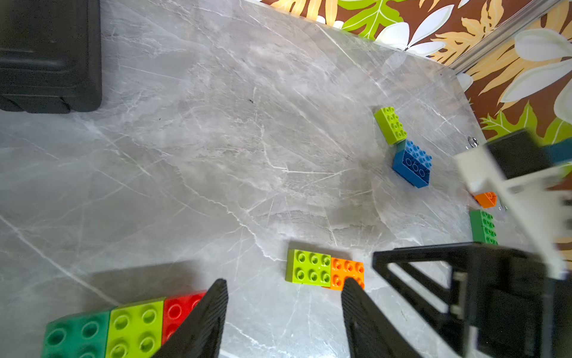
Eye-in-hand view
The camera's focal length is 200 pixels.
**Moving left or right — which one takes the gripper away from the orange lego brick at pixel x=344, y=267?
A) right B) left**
B) left

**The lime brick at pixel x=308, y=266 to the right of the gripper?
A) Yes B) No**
A) Yes

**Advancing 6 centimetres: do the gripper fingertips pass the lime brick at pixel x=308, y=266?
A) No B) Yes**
A) No

